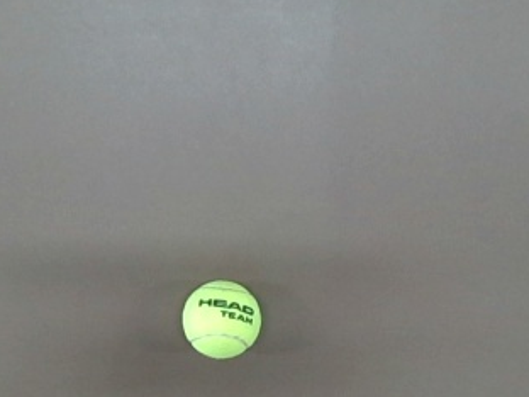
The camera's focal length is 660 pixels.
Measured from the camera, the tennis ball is 536 millimeters away.
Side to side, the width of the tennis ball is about 65 millimeters.
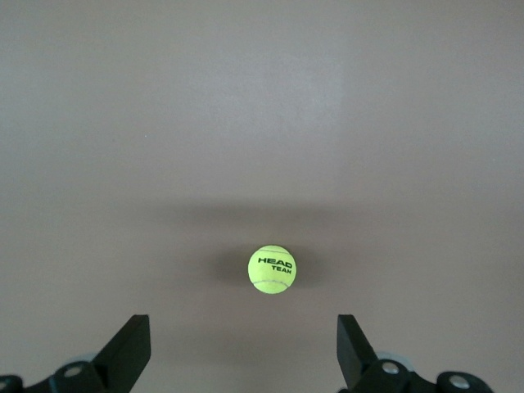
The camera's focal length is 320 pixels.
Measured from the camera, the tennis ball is 414 millimeters away.
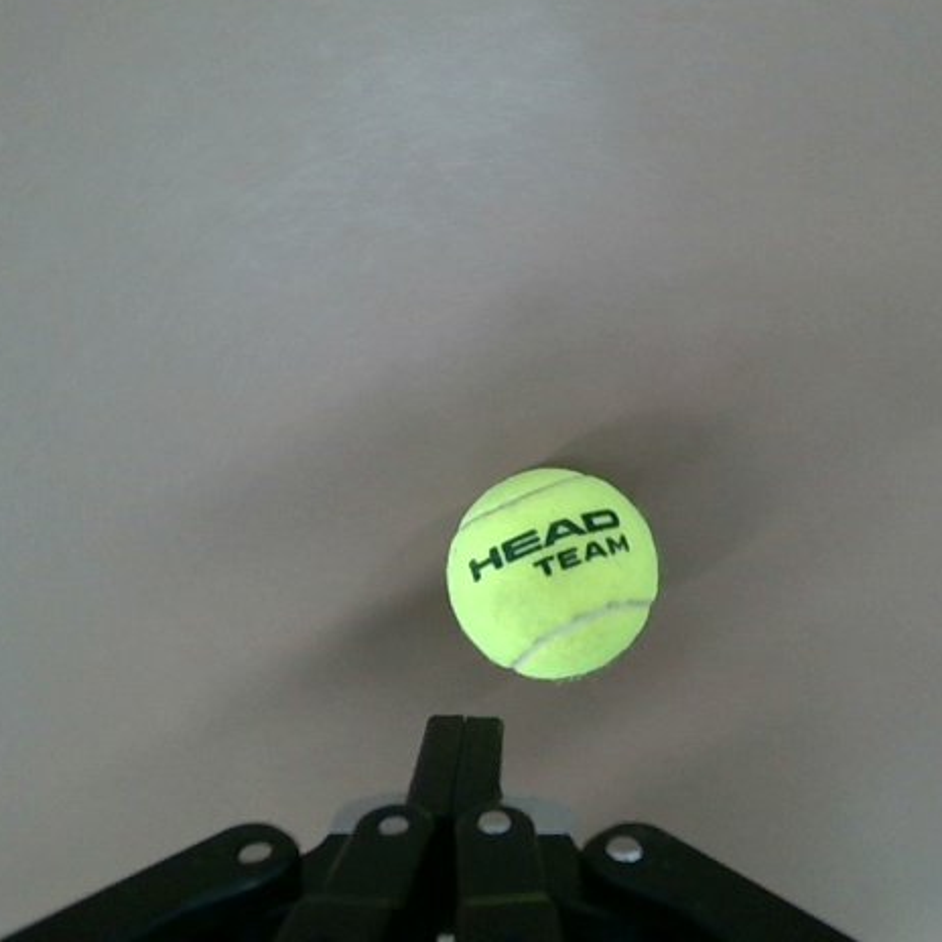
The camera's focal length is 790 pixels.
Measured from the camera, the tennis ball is 223 millimeters away.
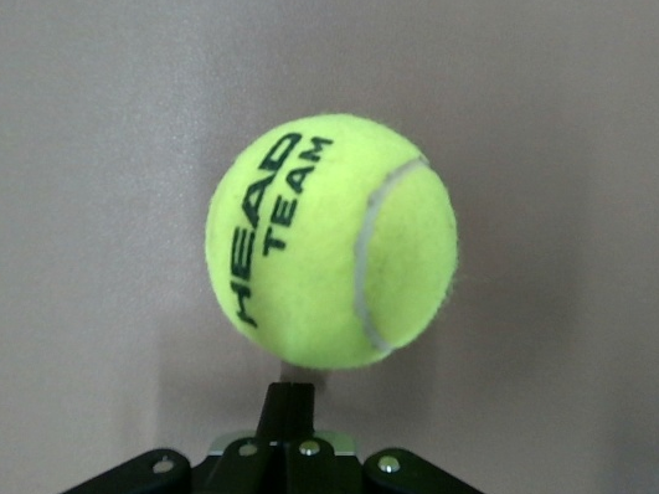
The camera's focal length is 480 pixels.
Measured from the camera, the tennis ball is 102 millimeters away.
